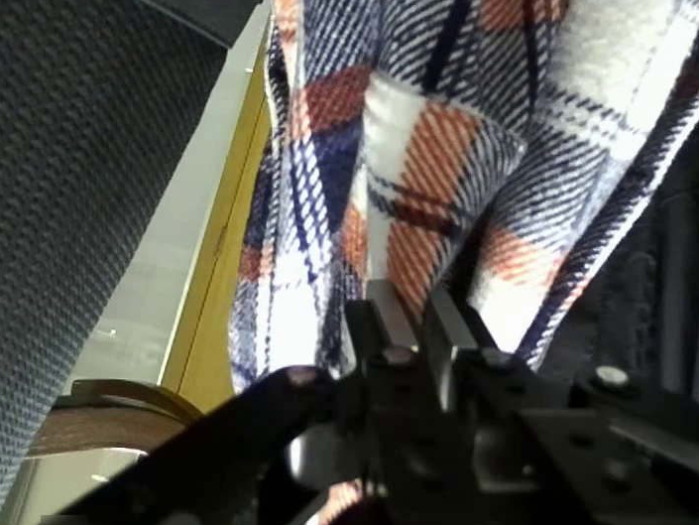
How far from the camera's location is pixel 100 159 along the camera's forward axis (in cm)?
15.3

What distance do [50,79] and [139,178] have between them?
0.121ft

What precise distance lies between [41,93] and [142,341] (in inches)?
92.05

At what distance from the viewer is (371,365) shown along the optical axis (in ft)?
0.398

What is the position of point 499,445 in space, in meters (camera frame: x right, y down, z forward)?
(0.024, 0.030, 0.115)

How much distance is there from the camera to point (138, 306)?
7.842 ft

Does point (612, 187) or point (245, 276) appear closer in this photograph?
point (612, 187)

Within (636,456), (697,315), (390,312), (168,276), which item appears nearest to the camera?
(636,456)

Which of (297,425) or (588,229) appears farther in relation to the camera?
(588,229)

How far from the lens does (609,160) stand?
17.5 centimetres

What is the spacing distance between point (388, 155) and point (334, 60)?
0.088ft

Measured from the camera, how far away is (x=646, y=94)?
0.172 metres

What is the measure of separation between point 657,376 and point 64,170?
0.743 ft

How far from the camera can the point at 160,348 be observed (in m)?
2.318

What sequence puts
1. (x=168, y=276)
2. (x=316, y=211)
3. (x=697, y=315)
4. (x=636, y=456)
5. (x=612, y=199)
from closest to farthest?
(x=636, y=456)
(x=316, y=211)
(x=612, y=199)
(x=697, y=315)
(x=168, y=276)

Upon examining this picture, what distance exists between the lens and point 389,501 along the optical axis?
8.5cm

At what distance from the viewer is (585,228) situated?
184mm

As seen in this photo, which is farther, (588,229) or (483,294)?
(588,229)

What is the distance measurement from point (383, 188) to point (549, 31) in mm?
53

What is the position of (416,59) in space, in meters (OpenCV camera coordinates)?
(0.014, -0.045, 0.150)

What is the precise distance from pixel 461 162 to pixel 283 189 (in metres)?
0.049

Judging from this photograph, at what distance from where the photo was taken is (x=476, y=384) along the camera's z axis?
0.125 metres

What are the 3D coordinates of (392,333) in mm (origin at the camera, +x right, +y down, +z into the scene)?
(8, 14, 140)
